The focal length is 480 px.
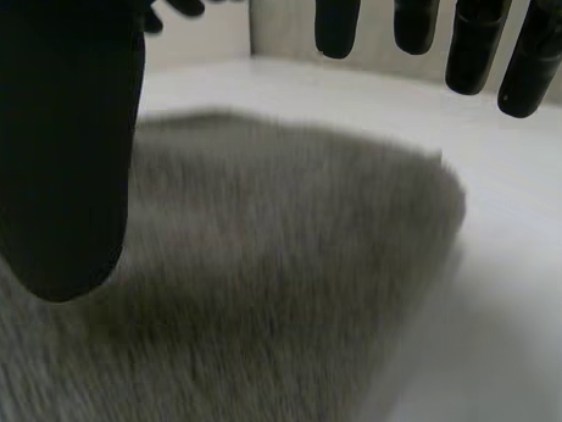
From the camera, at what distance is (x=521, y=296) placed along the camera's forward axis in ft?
0.77

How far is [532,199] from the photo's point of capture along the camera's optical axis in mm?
337

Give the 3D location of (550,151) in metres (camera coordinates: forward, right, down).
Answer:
(0.430, 0.251, -0.056)

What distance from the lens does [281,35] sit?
2.972ft

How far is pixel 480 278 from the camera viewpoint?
0.808ft

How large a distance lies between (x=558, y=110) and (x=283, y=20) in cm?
52.1

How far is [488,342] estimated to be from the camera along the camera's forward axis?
0.674ft

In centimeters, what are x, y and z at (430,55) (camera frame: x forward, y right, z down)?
(69.6, 22.1, -22.9)

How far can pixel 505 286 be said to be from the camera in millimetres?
241

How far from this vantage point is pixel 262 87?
0.70 metres

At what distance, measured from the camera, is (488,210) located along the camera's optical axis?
32.5cm

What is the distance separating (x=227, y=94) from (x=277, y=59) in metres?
0.30

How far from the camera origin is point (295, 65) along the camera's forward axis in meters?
0.87

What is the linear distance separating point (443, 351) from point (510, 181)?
218 millimetres

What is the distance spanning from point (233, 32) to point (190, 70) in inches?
5.04

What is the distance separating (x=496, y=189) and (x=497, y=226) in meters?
0.07

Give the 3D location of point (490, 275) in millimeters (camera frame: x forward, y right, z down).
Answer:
(250, 113, 34)
